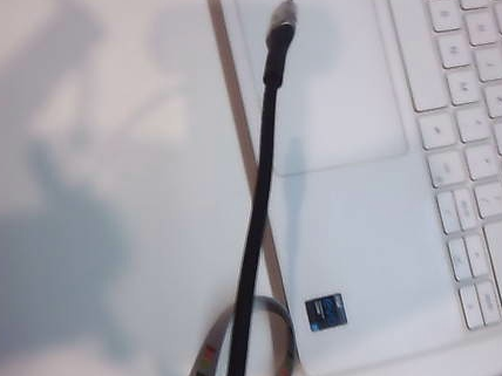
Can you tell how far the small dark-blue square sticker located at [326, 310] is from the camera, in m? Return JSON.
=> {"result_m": 0.246}
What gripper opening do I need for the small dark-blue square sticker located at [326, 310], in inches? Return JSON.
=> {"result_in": 0.7}
